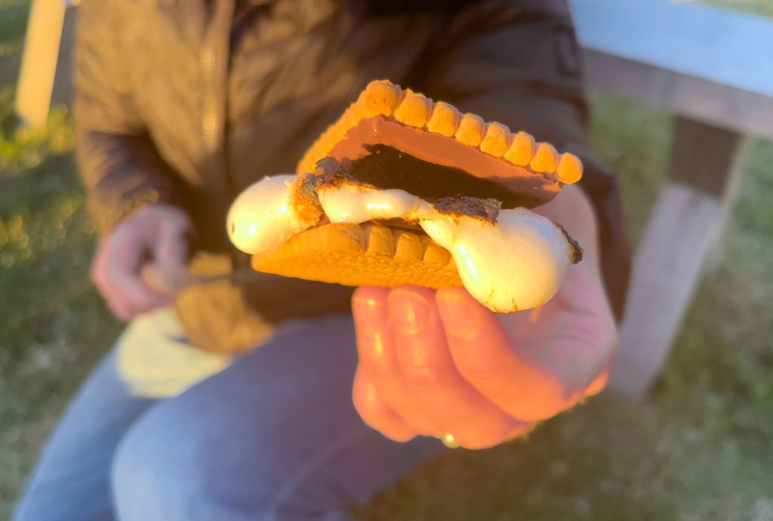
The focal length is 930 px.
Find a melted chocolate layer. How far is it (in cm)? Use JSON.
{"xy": [447, 158], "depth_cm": 25.9}
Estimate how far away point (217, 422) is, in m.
0.372
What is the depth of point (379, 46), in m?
0.388
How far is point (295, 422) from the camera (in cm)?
37.7
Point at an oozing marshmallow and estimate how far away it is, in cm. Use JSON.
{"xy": [472, 242], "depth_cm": 25.5}
